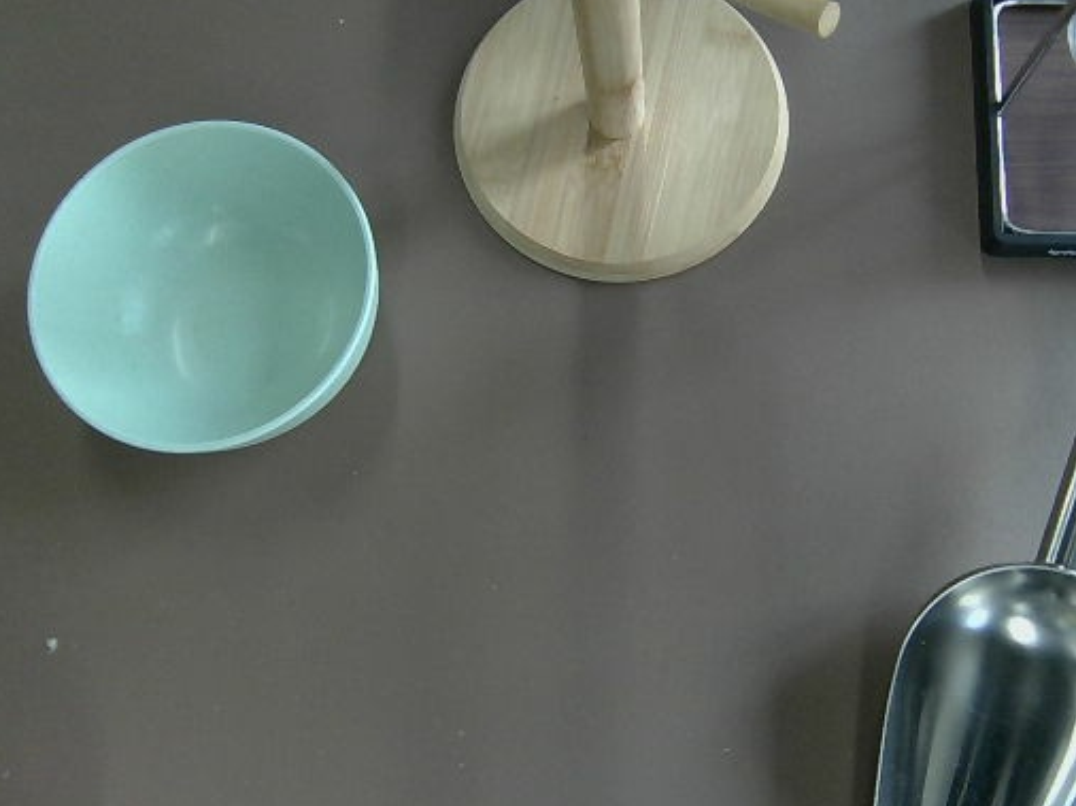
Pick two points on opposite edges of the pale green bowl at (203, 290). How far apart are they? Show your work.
True span ≈ 13.5 cm
Edges: (30, 287), (377, 287)
Span in the image = 377 − 30 = 347 px
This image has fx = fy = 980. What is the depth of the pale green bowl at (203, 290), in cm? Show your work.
Depth = focal length × true span / span in the image = 980 × 13.5 / 347 = 38.1 cm
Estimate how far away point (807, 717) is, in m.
0.392
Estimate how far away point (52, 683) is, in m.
0.400
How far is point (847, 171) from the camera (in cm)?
44.3
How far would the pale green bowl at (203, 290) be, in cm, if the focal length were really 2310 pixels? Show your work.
Depth = focal length × true span / span in the image = 2310 × 13.5 / 347 = 89.9 cm
